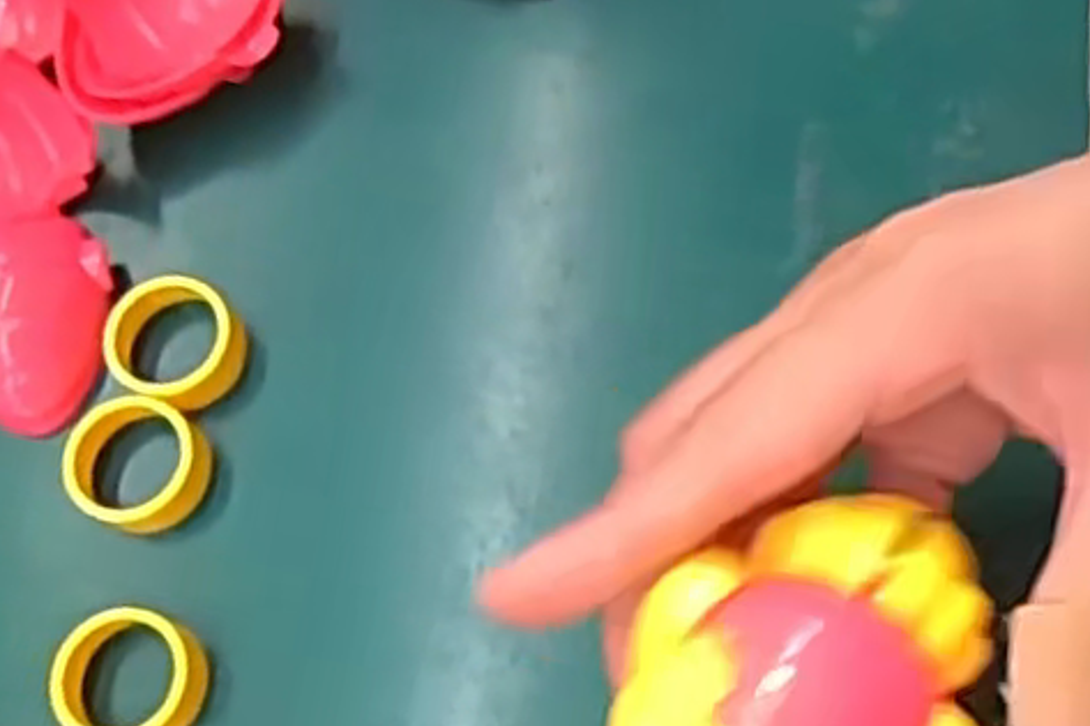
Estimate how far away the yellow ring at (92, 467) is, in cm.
28.9
